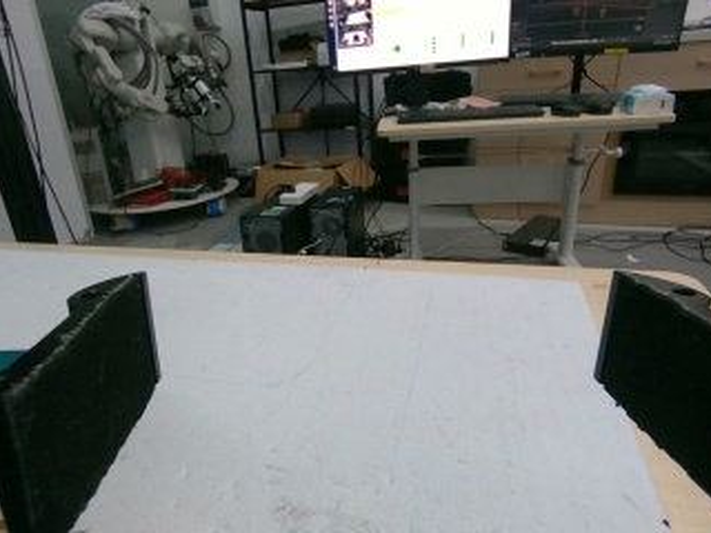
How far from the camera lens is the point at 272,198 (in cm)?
186.5

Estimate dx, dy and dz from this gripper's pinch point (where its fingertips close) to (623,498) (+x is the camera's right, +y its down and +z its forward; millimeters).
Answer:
(122, 101, 119)

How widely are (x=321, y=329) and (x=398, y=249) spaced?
184.6 centimetres

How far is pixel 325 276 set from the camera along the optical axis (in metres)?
0.479

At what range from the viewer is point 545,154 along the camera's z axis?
2334 mm

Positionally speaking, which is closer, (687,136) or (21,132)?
(21,132)

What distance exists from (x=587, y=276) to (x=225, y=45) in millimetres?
3487

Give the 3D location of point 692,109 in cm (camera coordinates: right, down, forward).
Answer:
(148.9, -69.6, 222.9)

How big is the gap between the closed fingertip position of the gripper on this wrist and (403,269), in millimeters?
376

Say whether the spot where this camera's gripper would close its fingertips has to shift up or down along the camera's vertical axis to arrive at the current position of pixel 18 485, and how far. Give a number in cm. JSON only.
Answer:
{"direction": "down", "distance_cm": 1.9}

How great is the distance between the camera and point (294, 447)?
10.50 inches

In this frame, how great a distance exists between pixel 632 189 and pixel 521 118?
1.333 meters

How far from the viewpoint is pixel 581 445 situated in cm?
26.3

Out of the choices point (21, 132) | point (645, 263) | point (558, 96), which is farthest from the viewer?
point (645, 263)

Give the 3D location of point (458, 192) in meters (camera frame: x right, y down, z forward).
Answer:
(0.400, -0.291, 1.917)

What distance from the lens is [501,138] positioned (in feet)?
7.842

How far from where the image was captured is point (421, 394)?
30.7 centimetres

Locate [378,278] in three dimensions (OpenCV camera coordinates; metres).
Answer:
(0.022, 0.012, 0.469)

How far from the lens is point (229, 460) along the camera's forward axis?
0.849ft

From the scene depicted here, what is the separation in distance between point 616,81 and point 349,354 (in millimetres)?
2416

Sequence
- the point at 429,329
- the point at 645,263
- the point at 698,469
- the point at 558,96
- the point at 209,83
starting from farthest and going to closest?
the point at 209,83, the point at 645,263, the point at 558,96, the point at 429,329, the point at 698,469

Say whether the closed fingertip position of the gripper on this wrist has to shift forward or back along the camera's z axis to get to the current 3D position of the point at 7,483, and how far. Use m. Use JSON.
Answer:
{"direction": "back", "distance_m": 0.059}

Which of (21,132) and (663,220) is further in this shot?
(663,220)

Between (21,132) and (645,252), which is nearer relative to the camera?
(21,132)

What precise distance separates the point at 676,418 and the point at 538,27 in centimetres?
184.3

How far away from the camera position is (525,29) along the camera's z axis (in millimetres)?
1649

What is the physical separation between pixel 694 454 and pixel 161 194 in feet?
10.284
